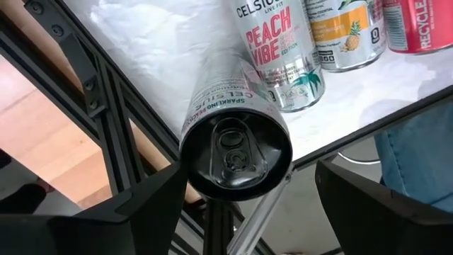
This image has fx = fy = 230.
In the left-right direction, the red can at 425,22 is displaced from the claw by 15 centimetres right.
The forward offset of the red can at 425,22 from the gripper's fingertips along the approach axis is 10 centimetres.
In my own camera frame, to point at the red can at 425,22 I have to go up.
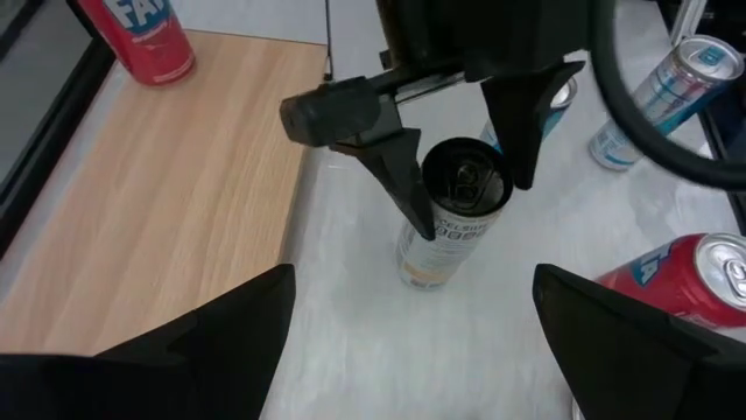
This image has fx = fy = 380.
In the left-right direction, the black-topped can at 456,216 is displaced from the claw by 3 centimetres right.
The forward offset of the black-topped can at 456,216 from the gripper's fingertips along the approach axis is 10 centimetres.
